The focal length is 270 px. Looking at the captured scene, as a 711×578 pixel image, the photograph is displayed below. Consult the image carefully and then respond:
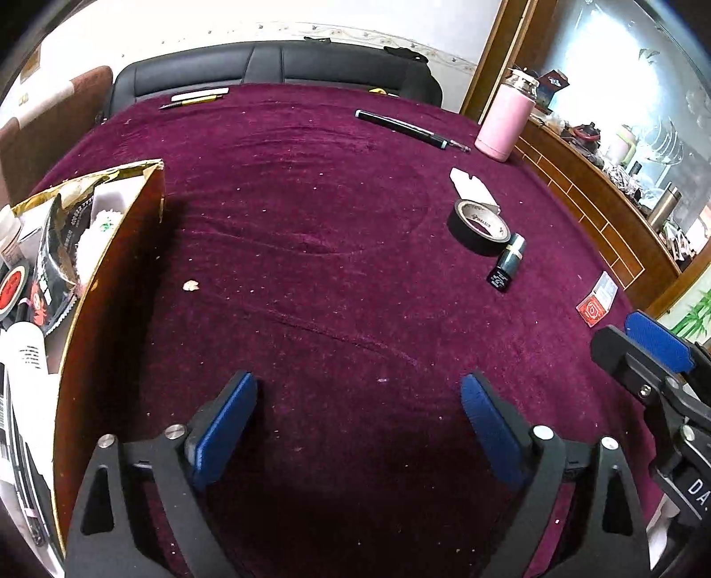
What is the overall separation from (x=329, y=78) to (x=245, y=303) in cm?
138.4

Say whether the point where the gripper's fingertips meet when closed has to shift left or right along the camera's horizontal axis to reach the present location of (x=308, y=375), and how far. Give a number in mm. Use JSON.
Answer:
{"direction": "left", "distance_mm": 22}

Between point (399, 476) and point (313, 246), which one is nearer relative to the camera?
point (399, 476)

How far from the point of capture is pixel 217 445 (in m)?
0.069

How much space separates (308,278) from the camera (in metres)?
0.158

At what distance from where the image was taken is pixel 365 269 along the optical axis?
6.74 inches

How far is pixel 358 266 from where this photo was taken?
171 millimetres

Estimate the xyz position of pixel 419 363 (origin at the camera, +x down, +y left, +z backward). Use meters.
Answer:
(0.033, -0.034, -0.140)

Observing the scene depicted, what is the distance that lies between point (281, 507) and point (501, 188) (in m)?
0.402

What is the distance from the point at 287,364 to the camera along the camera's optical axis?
0.412ft

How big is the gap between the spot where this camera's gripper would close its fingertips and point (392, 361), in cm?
2.1

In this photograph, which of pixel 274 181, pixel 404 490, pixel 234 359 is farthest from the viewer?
pixel 274 181

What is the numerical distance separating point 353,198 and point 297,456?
19.2 cm

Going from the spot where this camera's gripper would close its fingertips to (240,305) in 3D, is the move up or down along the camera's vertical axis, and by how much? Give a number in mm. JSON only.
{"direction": "up", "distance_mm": 32}

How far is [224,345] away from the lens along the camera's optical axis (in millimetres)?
123

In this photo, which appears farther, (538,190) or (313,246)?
(538,190)

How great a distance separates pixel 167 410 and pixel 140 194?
12.6 cm

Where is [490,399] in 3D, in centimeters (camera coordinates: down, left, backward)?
(3.6, -5.0, -8.8)

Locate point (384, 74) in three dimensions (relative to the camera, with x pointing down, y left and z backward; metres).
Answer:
(-1.161, -0.145, -1.033)

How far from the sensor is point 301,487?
9.4 cm

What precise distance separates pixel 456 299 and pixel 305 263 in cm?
10.0

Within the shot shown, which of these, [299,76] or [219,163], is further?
[299,76]

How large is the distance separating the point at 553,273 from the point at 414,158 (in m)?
0.206

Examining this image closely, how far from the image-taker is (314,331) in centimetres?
13.9

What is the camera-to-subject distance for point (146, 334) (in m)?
0.114

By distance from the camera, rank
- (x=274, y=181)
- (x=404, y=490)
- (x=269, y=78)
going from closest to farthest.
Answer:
(x=404, y=490)
(x=274, y=181)
(x=269, y=78)

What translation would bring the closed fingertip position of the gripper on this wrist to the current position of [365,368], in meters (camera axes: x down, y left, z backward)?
(-0.001, -0.005, -0.002)
